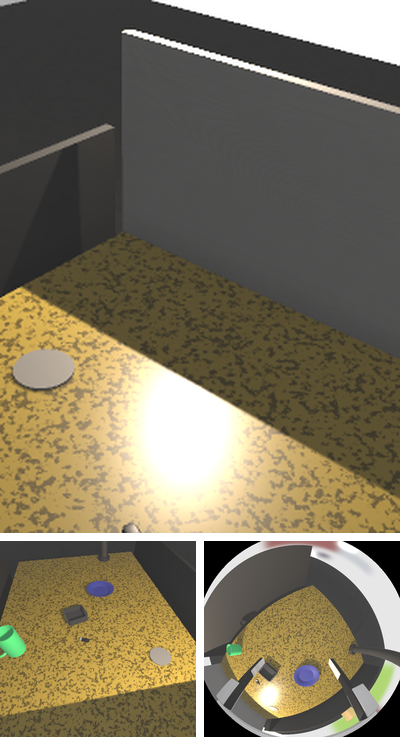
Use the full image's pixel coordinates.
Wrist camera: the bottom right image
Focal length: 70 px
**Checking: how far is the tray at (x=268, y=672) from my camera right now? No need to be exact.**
14 in

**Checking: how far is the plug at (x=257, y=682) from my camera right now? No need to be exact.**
13 in

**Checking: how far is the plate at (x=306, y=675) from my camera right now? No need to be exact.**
15 in

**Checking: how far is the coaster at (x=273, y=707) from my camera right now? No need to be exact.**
12 in

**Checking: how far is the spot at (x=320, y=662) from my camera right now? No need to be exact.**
15 in

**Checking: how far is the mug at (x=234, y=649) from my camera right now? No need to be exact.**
11 in

